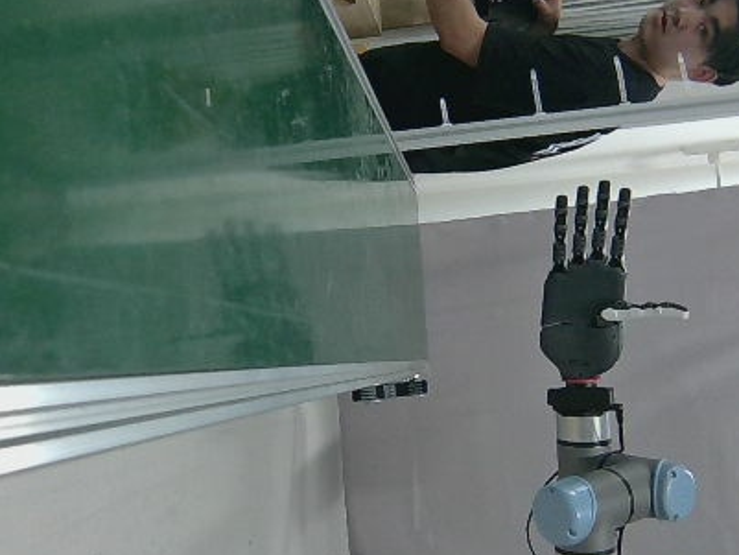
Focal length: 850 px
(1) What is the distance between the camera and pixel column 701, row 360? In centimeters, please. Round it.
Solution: 152 cm
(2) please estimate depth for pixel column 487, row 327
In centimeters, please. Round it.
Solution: 160 cm
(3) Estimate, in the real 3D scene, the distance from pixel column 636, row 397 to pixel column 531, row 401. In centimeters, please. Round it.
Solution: 18 cm
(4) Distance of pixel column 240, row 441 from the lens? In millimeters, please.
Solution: 994 mm
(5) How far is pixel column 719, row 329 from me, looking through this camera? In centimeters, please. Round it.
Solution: 152 cm
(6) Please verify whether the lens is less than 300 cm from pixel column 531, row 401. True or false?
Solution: True
